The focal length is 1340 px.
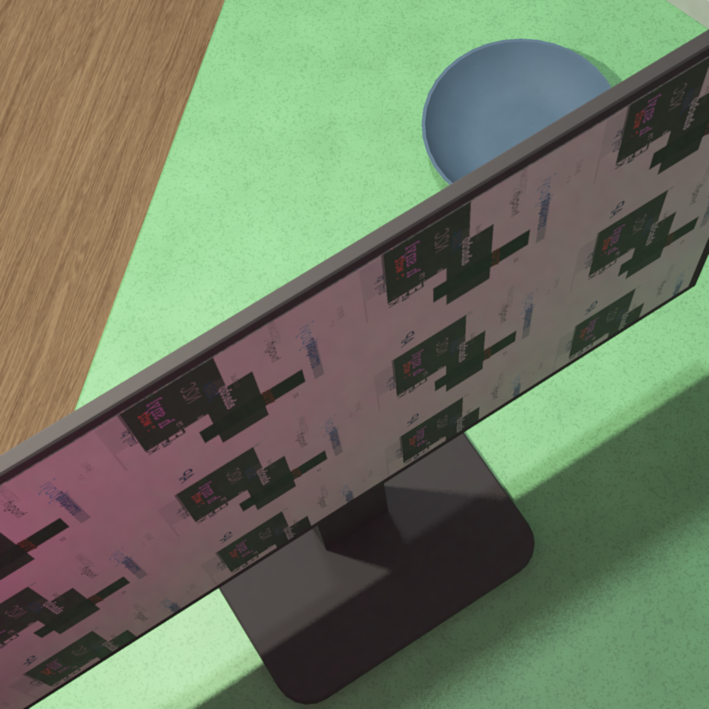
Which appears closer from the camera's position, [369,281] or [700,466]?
[369,281]

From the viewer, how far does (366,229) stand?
1.105 m

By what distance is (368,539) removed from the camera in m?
1.001

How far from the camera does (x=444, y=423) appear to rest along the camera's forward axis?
0.859 metres

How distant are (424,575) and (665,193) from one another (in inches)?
14.87

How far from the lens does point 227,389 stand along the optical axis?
23.99 inches

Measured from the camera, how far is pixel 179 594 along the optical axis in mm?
836

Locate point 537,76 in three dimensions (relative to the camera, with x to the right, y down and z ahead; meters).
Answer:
(0.155, -0.235, 1.133)

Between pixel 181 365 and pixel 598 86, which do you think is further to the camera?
pixel 598 86

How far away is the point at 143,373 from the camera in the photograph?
561 millimetres

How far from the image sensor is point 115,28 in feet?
6.409

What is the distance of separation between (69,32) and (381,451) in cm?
131.7

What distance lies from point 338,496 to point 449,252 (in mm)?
277

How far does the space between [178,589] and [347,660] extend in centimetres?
19.3

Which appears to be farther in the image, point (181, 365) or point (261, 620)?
point (261, 620)

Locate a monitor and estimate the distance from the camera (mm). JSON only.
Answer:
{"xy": [355, 412], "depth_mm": 740}

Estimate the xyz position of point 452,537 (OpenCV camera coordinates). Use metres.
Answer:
(0.073, 0.137, 0.998)

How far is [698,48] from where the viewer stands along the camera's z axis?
60.1 centimetres
